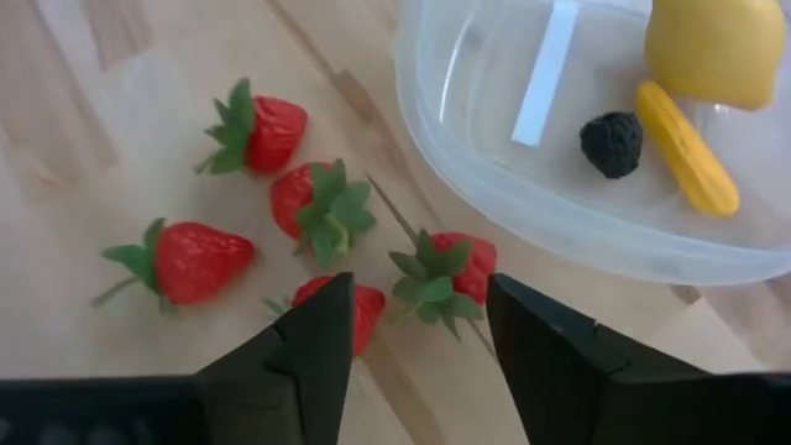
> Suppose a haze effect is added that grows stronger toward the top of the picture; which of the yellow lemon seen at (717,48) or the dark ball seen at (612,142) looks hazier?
the yellow lemon
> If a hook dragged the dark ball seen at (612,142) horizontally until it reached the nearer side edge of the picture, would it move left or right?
right
